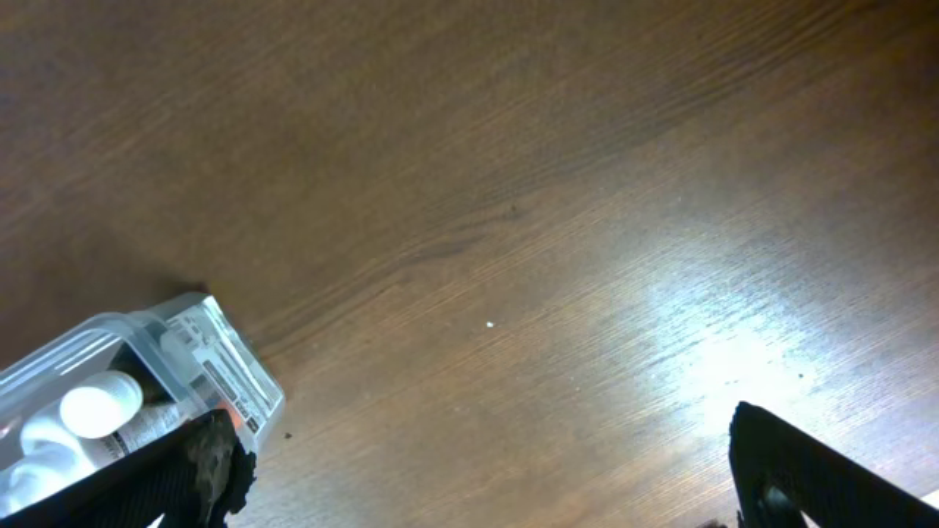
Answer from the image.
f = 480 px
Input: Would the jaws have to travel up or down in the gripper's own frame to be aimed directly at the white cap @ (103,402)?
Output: Down.
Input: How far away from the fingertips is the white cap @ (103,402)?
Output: 0.237 m.
